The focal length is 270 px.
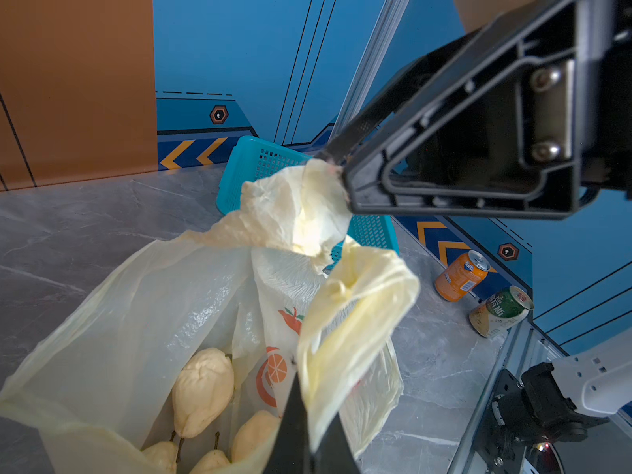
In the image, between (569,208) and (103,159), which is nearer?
(569,208)

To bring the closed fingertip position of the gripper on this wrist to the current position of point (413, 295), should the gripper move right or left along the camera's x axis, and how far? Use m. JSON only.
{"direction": "right", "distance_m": 0.030}

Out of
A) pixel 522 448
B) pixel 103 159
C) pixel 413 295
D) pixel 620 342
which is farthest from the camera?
pixel 103 159

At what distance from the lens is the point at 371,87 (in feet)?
2.710

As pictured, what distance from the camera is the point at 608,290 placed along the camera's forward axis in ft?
1.949

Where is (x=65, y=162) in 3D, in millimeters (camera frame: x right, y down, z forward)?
(-453, -125, 471)

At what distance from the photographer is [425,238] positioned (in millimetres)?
797

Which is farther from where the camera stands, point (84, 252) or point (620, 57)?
point (84, 252)

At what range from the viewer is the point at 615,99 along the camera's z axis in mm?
86

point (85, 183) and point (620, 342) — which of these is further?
point (85, 183)

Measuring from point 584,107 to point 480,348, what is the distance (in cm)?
63.5

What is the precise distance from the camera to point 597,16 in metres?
0.077

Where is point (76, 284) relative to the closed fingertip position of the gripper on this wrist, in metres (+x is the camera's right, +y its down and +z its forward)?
(-0.341, 0.015, 0.279)

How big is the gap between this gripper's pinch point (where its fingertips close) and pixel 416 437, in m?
0.436

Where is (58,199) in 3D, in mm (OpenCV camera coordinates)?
(-440, -60, 447)

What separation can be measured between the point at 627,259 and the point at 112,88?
1041mm

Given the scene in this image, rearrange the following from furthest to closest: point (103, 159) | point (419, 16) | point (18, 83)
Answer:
1. point (419, 16)
2. point (103, 159)
3. point (18, 83)

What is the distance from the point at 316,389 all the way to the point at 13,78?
0.575 metres

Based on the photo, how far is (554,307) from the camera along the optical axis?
0.671 meters

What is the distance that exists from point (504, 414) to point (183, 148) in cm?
80.5

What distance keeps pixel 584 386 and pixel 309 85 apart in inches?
30.60

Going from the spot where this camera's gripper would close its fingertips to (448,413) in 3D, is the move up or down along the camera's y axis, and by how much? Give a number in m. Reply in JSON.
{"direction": "down", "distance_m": 0.238}

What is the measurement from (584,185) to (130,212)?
1.917 feet

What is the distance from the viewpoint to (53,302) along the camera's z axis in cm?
35.1

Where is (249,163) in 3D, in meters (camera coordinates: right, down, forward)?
(-0.155, -0.160, 0.612)

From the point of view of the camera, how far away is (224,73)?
55.4 centimetres

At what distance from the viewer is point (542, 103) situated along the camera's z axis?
0.087 m
